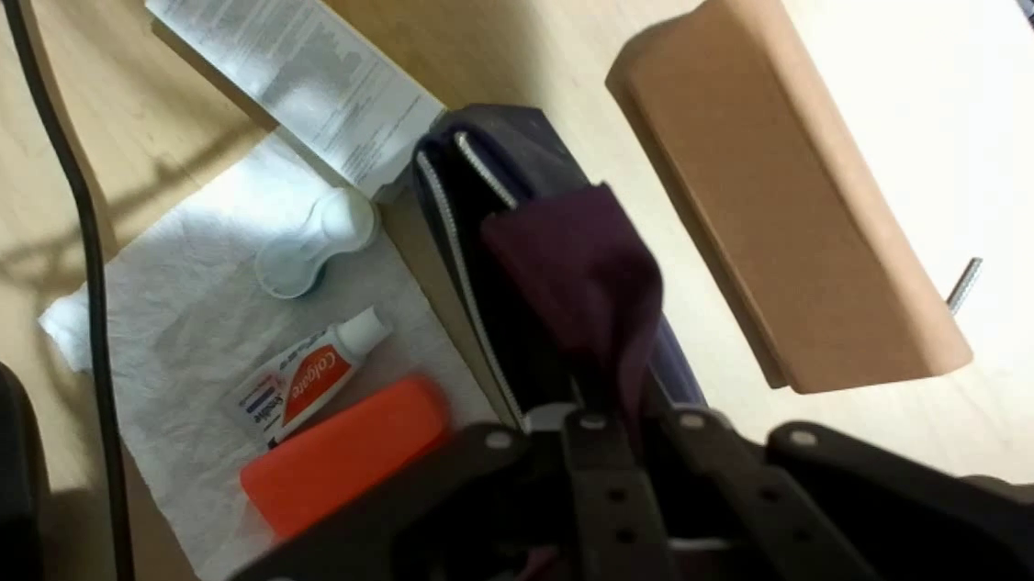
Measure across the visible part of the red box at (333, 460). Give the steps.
Actual size ≈ 10.7 cm
Edge pixels: (257, 509), (441, 391)
Apparent size = √((441 - 257)² + (509 - 391)²) = 219 px
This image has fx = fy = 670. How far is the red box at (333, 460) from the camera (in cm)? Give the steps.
Depth = focal length × actual size / apparent size = 670 × 10.7 / 219 = 32.7 cm
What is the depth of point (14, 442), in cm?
33.9
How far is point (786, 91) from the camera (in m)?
0.24
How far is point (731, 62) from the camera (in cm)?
24.6
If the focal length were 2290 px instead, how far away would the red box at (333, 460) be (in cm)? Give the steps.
Depth = focal length × actual size / apparent size = 2290 × 10.7 / 219 = 111.9 cm
